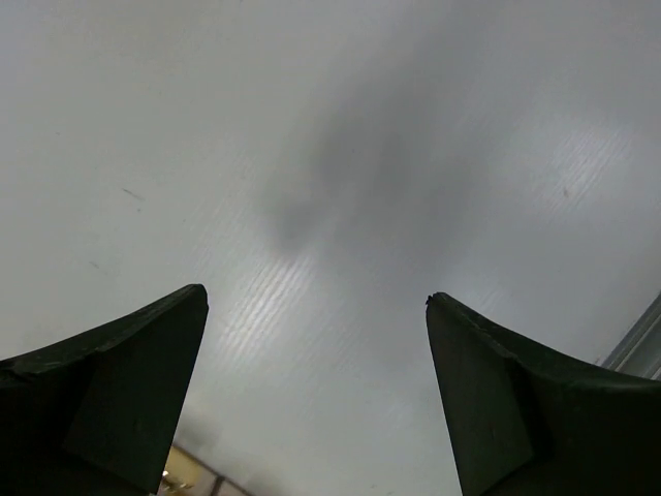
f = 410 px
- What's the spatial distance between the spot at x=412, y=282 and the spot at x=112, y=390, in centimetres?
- 25.1 centimetres
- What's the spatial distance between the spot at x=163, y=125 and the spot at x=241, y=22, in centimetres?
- 9.3 centimetres
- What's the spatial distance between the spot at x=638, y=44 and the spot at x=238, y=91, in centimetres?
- 28.8 centimetres
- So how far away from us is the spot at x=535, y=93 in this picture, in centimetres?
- 29.1 centimetres
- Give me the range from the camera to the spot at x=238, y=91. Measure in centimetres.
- 29.3 centimetres
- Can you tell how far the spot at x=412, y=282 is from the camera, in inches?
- 12.3 inches
